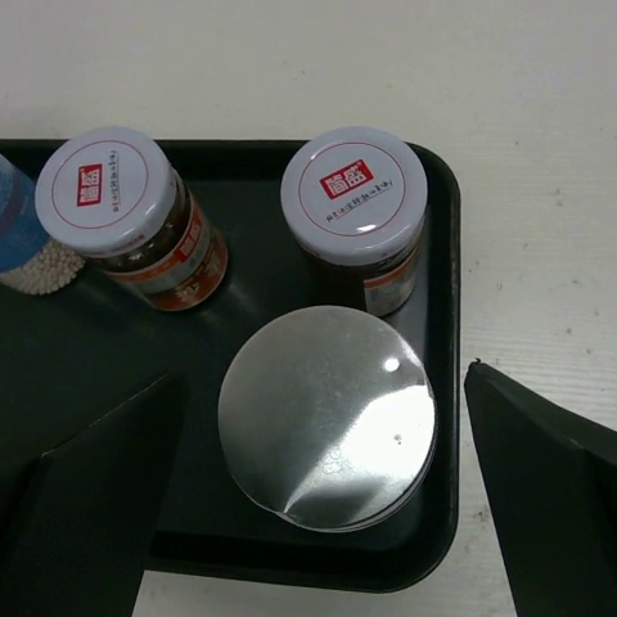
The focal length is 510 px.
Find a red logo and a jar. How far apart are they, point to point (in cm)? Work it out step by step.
Red logo: pixel (352, 176), depth ≈ 21.1 cm
Jar: pixel (115, 202), depth ≈ 21.7 cm
Difference in the image plane ≈ 10.3 cm
Depth difference = 21.7 − 21.1 = 0.6 cm
Straight-line distance = √(difference in the image plane² + depth difference²) = √(10.3² + 0.6²) = 10.3 cm
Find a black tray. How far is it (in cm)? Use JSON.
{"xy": [23, 366], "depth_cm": 30.1}
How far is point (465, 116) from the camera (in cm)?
32.7
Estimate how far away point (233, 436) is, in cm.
15.9
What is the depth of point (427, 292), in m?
0.29
